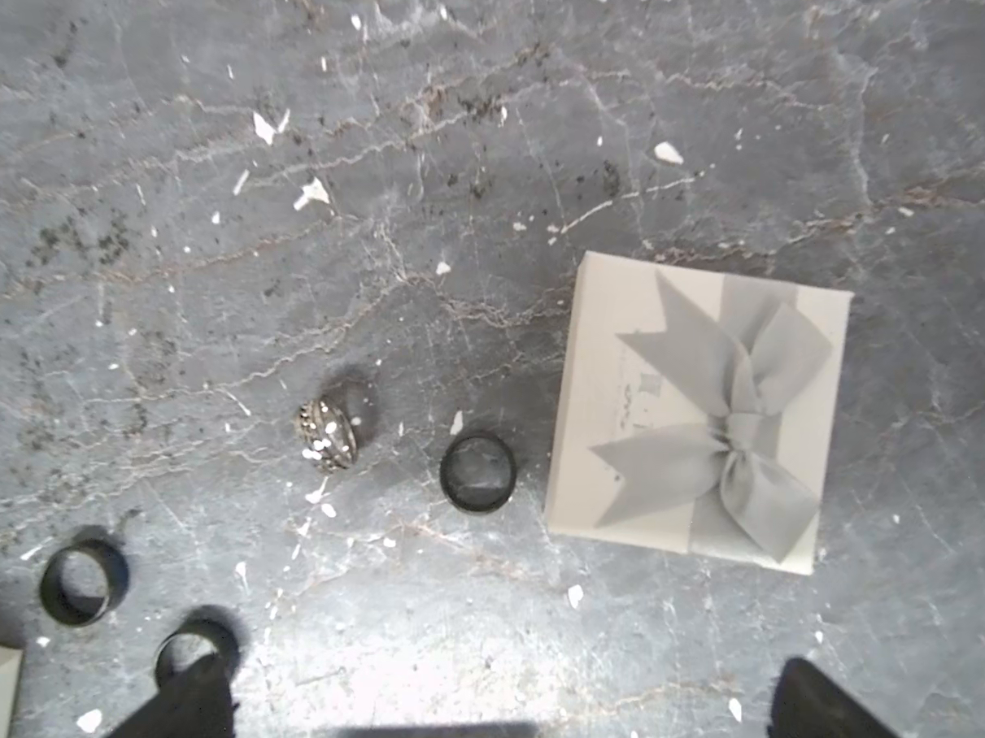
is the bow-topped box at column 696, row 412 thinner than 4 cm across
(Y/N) N.
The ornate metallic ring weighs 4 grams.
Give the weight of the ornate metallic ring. 4 grams
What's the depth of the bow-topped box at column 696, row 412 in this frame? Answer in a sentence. The distance from the camera to the bow-topped box at column 696, row 412 is 15 cm.
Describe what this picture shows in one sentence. A pale gift box with a grey ribbon bow sits on a grey, marble-patterned surface near an ornate metallic ring and several plain dark rings, with dark gripper tips at the bottom edge.
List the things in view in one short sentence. There is a ribboned gift box, an ornate metallic ring, three dark rings, part of a pale object at the left edge, and dark gripper tips.
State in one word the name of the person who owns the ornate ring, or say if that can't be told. Unknown
